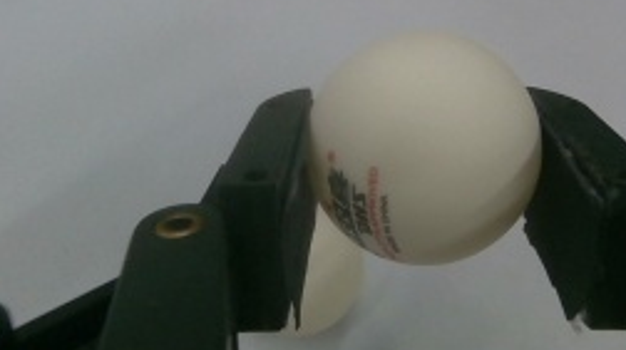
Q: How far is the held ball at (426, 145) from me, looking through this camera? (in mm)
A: About 65 mm.
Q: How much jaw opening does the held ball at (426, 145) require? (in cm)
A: About 3.2 cm.
